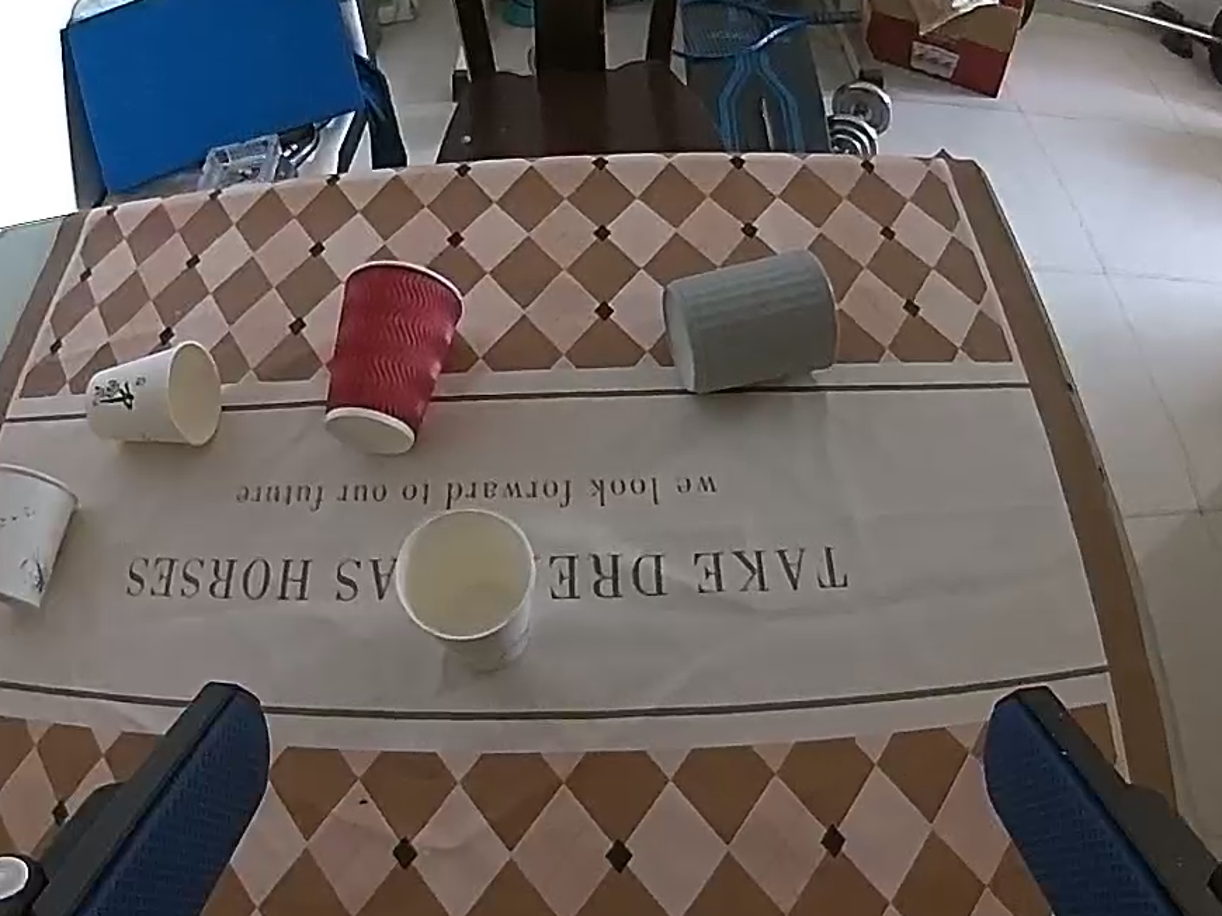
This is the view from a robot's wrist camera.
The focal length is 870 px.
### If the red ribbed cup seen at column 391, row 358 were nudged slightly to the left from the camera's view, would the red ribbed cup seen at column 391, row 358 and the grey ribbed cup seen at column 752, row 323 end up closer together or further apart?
further apart

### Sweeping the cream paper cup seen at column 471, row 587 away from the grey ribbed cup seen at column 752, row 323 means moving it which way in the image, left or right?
left

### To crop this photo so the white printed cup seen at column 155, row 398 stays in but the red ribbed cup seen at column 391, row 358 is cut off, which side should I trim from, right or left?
right

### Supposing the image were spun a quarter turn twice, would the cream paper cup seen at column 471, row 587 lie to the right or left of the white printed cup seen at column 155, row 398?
left

